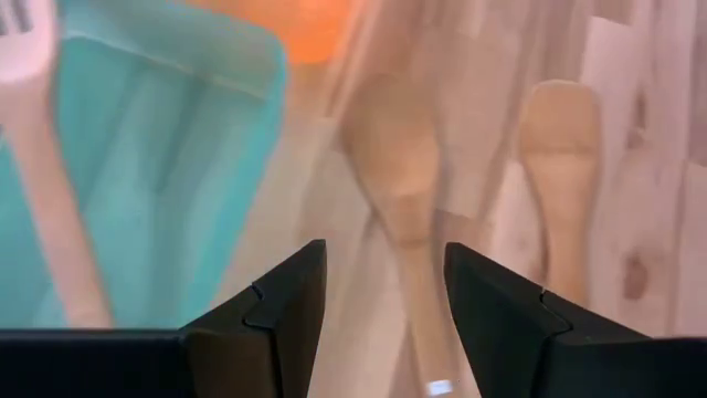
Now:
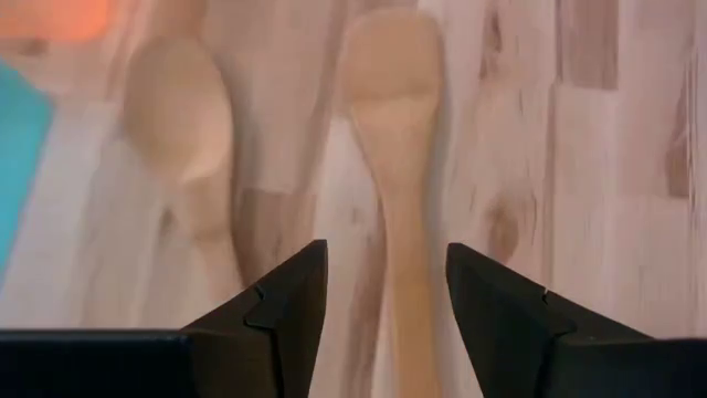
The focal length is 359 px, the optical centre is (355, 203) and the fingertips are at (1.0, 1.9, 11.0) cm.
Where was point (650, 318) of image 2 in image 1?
out of view
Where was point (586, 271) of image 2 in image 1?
[702, 315]
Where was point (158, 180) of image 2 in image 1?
[371, 192]
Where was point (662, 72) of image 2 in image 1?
out of view
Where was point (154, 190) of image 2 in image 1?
[363, 199]
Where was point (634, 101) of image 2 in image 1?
out of view
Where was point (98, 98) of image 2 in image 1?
[320, 114]
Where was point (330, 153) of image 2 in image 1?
[506, 190]
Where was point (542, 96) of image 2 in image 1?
[677, 170]
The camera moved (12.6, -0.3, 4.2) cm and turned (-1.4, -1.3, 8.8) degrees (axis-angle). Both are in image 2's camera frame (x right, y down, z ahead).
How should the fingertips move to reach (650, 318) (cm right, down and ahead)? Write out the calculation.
In image 1: out of view, so can't triangulate
Depth ≈ 19.8 cm
Right of the camera ≈ 16.5 cm
Down from the camera ≈ 6.5 cm
Offset = (right, down, depth) − fingertips = (16.5, 6.5, 19.8) − (1.0, 1.9, 11.0) = (15.5, 4.6, 8.8) cm
Between the fingers? no
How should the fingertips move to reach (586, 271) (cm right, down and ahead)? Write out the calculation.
In image 1: (702, 315)
Lens distortion: small
Without the rotation = (702, 315) rotated by (1.4, 1.3, -8.8) degrees = (729, 252)
Parallax in x = 729 − 586 = 143 px
Pixels from centre = 729 − 355 = 374 px
Depth = (focal length × move right − pixels from centre × move ahead) / parallax = (359 × 12.6 − 374 × 4.2) / 143 = (4523.4 − 1570.8) / 143 = 2952.6 / 143 = 20.6 cm
Right of the camera ≈ 13.4 cm
Down from the camera ≈ 4.0 cm
Offset = (right, down, depth) − fingertips = (13.4, 4.0, 20.6) − (1.0, 1.9, 11.0) = (12.4, 2.1, 9.6) cm
Between the fingers? no
